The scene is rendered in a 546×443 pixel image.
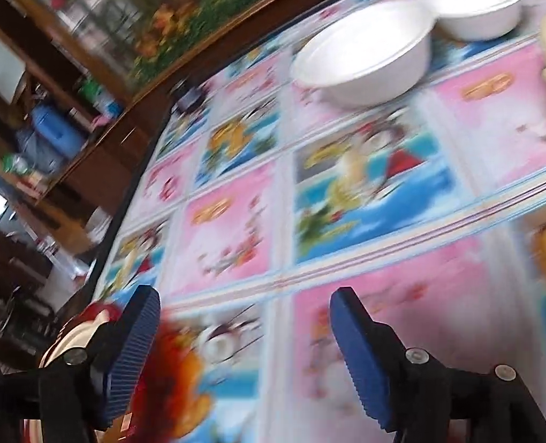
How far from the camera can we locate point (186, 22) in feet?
3.843

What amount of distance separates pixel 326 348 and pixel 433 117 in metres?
0.190

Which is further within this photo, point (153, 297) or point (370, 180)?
point (370, 180)

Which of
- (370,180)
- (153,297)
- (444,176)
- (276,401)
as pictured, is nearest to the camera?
(153,297)

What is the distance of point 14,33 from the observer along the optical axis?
1.062m

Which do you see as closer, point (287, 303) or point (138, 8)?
point (287, 303)

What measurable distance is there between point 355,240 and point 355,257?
0.50 inches

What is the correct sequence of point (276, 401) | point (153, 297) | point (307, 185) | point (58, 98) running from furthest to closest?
point (58, 98) → point (307, 185) → point (276, 401) → point (153, 297)

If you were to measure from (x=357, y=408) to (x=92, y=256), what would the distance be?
249.6cm

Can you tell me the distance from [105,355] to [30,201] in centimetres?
229.1

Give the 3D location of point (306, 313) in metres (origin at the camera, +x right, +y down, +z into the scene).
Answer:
(0.022, 0.058, 0.204)

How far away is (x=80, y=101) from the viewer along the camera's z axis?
4.547ft

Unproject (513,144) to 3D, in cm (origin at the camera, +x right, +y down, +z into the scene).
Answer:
(16.4, -4.9, 17.5)

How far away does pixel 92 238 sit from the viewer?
6.308 ft

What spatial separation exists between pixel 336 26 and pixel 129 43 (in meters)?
1.324

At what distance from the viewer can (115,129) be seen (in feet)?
4.628

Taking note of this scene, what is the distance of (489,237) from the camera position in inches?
6.21

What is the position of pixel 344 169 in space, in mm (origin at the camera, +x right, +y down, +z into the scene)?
(59, -42, 261)

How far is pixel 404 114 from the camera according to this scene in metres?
0.254

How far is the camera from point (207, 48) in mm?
1208

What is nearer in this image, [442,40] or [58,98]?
[442,40]

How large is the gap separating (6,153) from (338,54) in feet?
7.239

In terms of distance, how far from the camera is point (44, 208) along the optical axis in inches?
73.51
